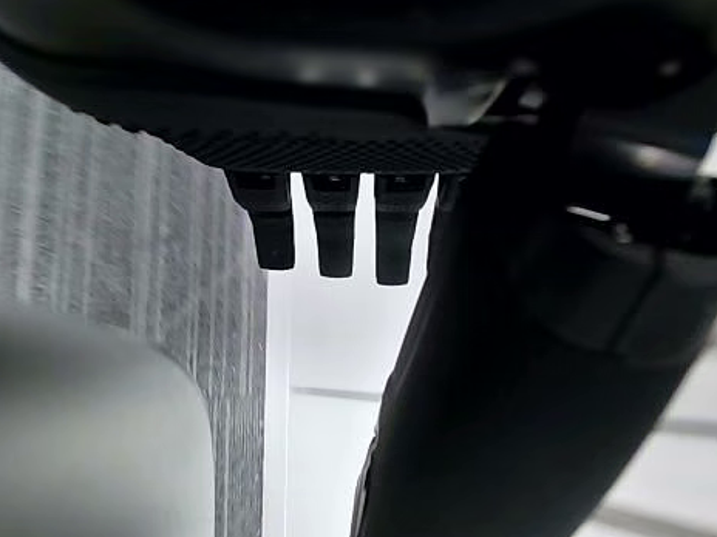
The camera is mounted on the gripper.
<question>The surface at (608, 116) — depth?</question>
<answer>0.050 m.</answer>
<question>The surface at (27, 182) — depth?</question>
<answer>0.526 m.</answer>
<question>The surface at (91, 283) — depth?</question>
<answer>0.537 m.</answer>
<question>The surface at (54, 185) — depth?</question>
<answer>0.538 m.</answer>
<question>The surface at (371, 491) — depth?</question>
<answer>0.062 m.</answer>
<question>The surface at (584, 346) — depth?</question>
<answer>0.043 m.</answer>
